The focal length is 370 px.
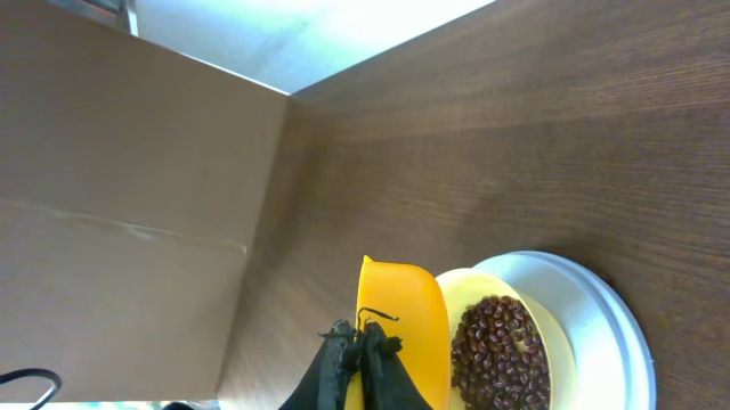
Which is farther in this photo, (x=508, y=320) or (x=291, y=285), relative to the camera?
(x=291, y=285)

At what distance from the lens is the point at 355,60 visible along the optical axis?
2.157 ft

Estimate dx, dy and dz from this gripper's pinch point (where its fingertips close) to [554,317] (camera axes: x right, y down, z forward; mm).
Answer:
(121, 36, 136)

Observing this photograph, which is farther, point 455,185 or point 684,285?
point 455,185

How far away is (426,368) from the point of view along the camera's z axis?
109mm

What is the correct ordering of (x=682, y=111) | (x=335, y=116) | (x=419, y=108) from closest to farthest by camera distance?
(x=682, y=111), (x=419, y=108), (x=335, y=116)

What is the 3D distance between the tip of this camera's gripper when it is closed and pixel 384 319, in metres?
0.02

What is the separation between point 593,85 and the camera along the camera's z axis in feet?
0.94

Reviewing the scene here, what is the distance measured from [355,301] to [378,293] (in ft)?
1.33

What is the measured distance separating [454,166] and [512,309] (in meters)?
0.18

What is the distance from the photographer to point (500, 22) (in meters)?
0.39

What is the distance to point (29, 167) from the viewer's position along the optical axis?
73.7 cm

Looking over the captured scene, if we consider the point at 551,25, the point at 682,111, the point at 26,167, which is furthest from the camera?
the point at 26,167

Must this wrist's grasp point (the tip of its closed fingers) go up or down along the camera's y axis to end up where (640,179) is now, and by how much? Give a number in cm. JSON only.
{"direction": "up", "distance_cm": 5.2}

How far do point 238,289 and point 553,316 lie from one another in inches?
33.86

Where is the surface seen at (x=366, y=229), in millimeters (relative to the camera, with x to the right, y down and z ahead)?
(7, 35, 515)

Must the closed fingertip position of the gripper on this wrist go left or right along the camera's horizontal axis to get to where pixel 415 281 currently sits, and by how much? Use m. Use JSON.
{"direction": "right", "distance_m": 0.018}

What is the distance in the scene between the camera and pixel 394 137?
0.51 meters

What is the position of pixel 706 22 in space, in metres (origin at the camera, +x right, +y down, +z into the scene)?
(0.218, -0.116, 0.233)

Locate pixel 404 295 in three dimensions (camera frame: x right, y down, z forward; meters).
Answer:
(0.014, 0.030, 0.121)

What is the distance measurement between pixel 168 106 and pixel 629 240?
894mm

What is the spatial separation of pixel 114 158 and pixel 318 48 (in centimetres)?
52.1

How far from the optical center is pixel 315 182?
705 millimetres

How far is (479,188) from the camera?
36.0 centimetres

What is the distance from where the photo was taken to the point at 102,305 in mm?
821

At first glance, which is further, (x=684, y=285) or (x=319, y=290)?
(x=319, y=290)

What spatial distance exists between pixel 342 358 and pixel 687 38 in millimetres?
307
